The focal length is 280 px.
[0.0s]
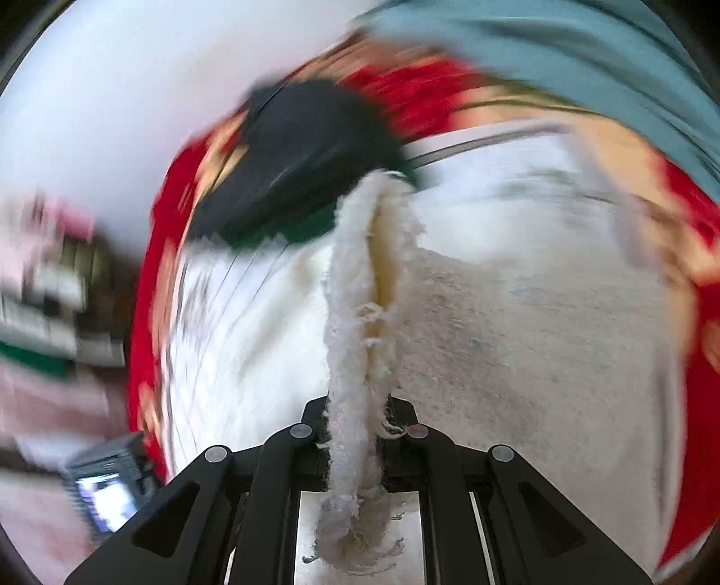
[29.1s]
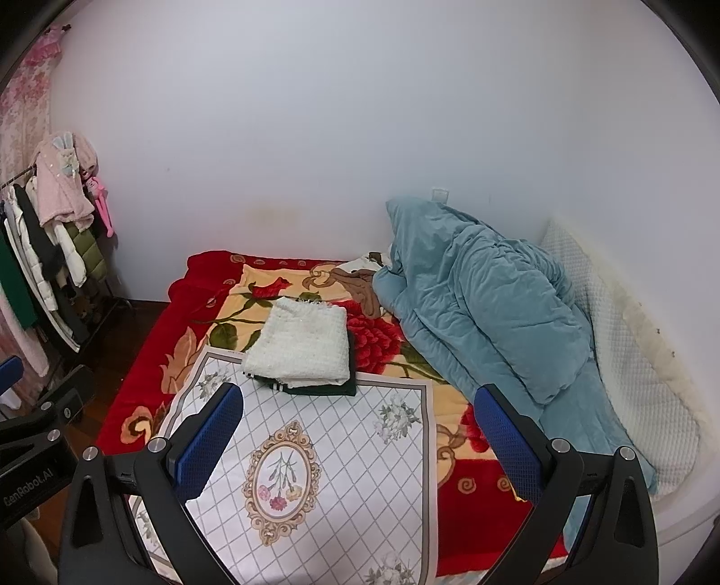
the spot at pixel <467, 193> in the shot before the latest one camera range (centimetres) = 20.7
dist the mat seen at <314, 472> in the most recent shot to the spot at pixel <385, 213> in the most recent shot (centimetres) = 111.5
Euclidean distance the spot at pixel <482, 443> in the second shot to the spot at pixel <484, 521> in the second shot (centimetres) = 25.8
